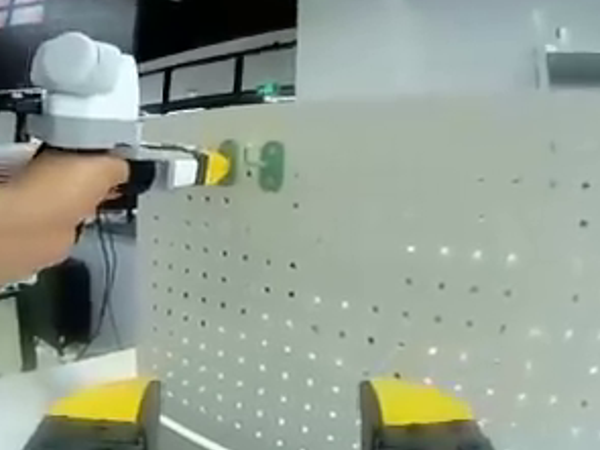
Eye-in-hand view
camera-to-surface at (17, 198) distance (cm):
21.7
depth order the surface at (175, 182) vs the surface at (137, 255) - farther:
surface at (137, 255)
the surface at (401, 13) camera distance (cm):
271.7
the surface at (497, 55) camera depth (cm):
241.7
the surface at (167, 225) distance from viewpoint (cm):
45.2
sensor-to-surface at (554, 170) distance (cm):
25.9
